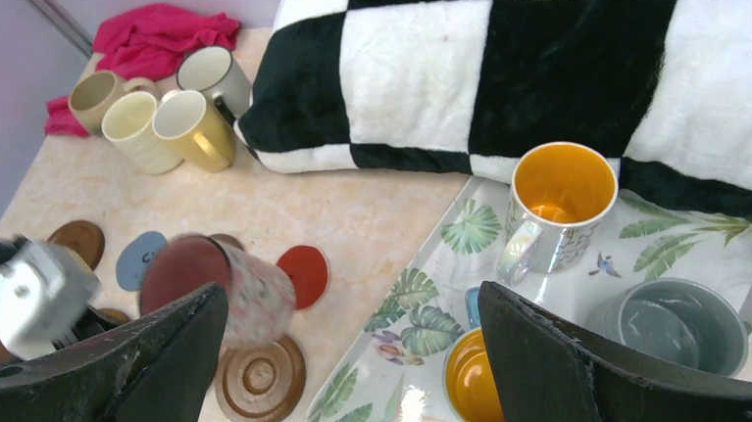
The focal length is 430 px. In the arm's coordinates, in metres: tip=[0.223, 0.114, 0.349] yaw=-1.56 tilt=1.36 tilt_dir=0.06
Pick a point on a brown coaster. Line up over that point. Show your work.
Brown coaster: at (260, 374)
Going straight down, the gripper lands at: (431, 396)
Error right in the image ≈ -0.194 m
Error up in the image ≈ 0.029 m
Image right, in the arm's axes = (cos(yaw), sin(yaw)) = (cos(-1.56), sin(-1.56)) = (0.011, -1.000)
Image up, in the arm's axes = (-sin(yaw), cos(yaw)) = (1.000, 0.011)
Move = error right × image right + error up × image up = -0.194 × (0.011, -1.000) + 0.029 × (1.000, 0.011) = (0.027, 0.194) m
Goal = tip + move = (0.223, 0.114) + (0.027, 0.194) = (0.250, 0.308) m
Length of the move = √(0.027² + 0.194²) = 0.196 m
Lined up to begin with (within 0.02 m)? 0.196 ≥ 0.02, so no
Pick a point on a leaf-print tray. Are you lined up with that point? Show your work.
Leaf-print tray: at (381, 419)
Going straight down, the gripper lands at: (431, 396)
Error right in the image ≈ -0.053 m
Error up in the image ≈ -0.021 m
Image right, in the arm's axes = (cos(yaw), sin(yaw)) = (cos(-1.56), sin(-1.56)) = (0.011, -1.000)
Image up, in the arm's axes = (-sin(yaw), cos(yaw)) = (1.000, 0.011)
Move = error right × image right + error up × image up = -0.053 × (0.011, -1.000) + (-0.021) × (1.000, 0.011) = (-0.022, 0.053) m
Goal = tip + move = (0.223, 0.114) + (-0.022, 0.053) = (0.201, 0.167) m
Length of the move = √((-0.022)² + 0.053²) = 0.057 m
Lined up (within 0.02 m)? 0.057 ≥ 0.02, so no
